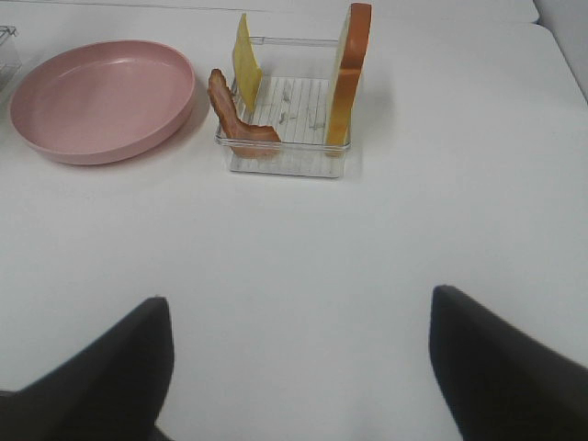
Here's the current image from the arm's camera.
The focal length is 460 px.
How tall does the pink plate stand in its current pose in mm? 30 millimeters
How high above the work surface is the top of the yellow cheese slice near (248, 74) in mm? 69 millimeters
